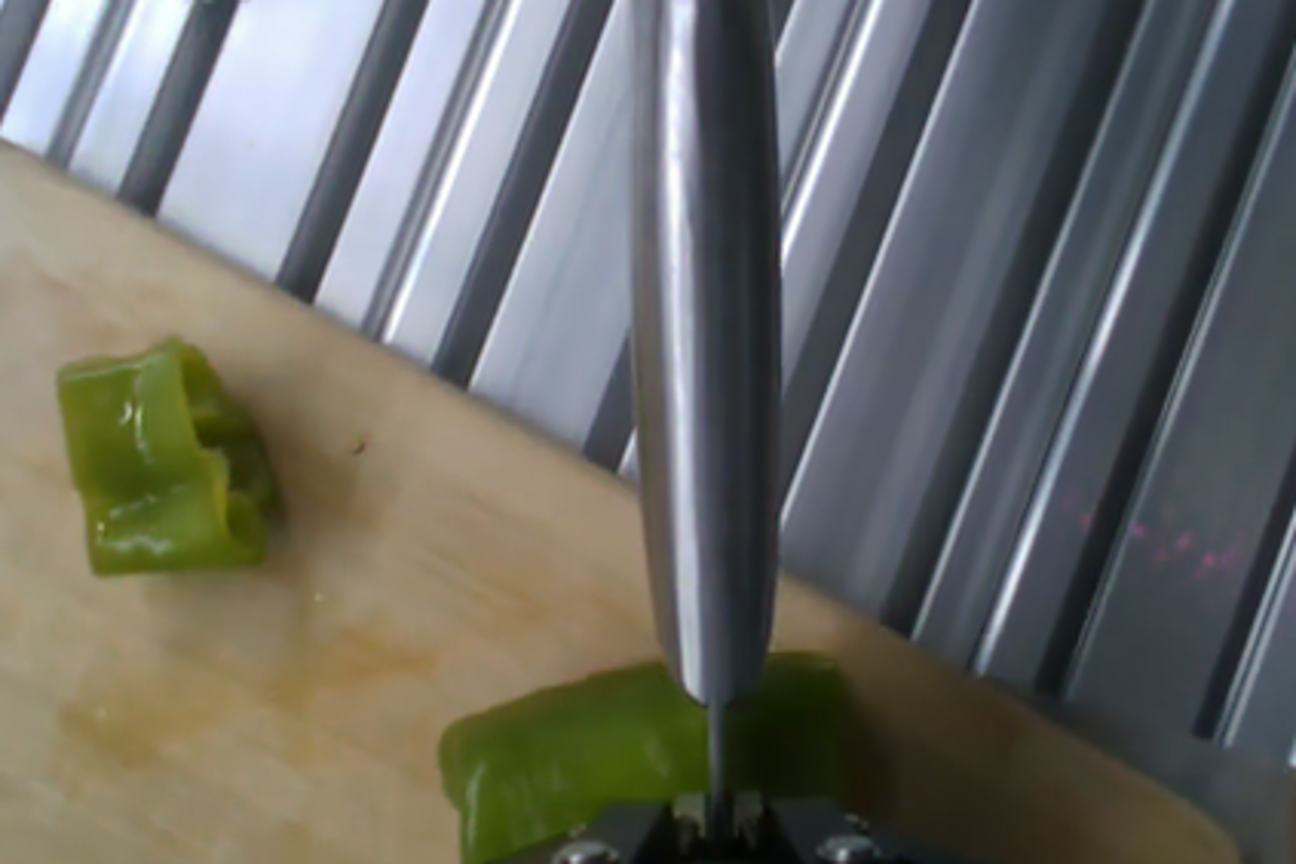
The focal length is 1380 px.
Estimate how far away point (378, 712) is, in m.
0.300
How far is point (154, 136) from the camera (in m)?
0.319
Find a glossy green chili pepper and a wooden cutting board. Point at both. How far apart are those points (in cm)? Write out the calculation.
Glossy green chili pepper: at (166, 451), depth ≈ 27.7 cm
Wooden cutting board: at (78, 758), depth ≈ 29.7 cm
Offset in the image plane ≈ 7.1 cm
Depth offset = 29.7 - 27.7 = 2.0 cm
Total distance = sqrt(offset in the image plane^2 + depth offset^2) = sqrt(7.1^2 + 2.0^2) = 7.4 cm
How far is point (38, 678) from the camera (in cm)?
29.7
